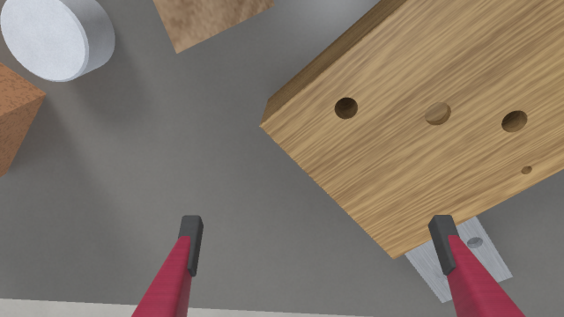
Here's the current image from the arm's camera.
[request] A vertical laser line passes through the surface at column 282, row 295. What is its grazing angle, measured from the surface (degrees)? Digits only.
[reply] 90
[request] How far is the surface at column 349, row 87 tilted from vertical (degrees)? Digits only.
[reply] 90
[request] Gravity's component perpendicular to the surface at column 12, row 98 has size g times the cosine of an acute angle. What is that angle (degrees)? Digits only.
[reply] 90
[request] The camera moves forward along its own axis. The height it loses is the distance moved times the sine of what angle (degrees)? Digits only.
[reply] 61
